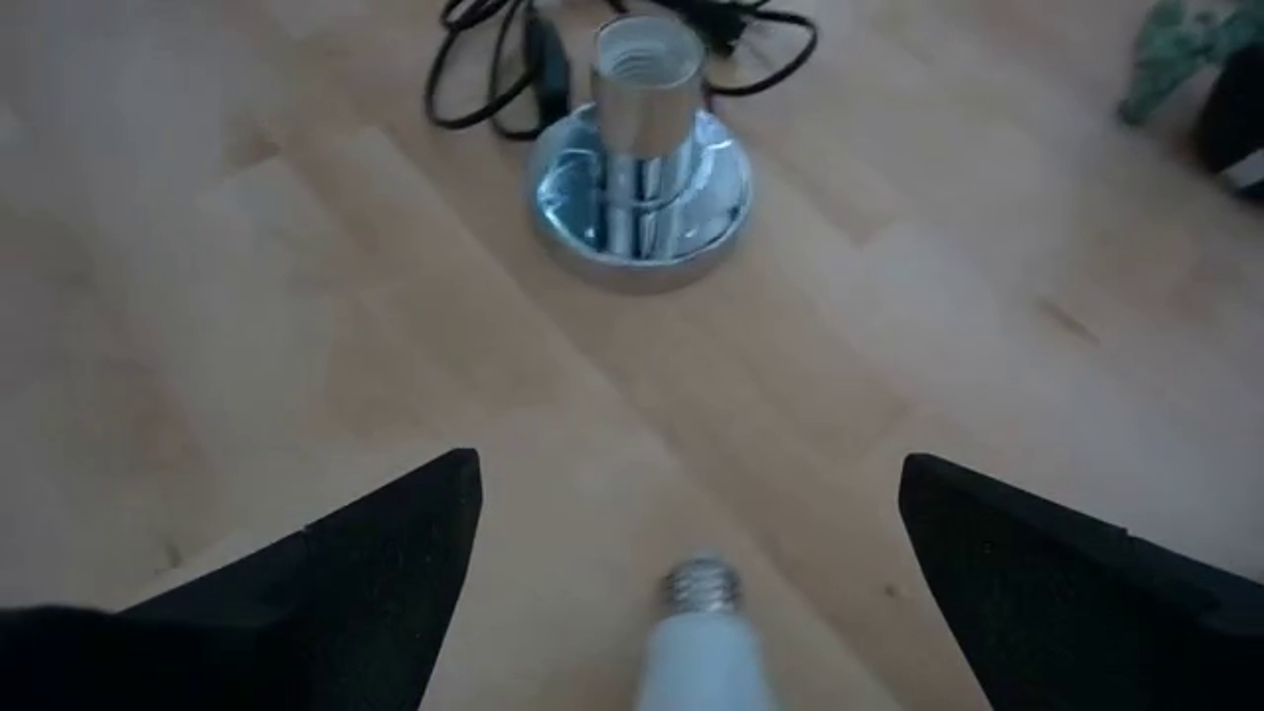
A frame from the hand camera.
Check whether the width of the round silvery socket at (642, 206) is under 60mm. no
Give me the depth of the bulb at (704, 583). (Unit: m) 0.185m
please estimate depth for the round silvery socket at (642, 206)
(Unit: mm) 258mm
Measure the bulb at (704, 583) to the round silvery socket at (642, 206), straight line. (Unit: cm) 14.7cm
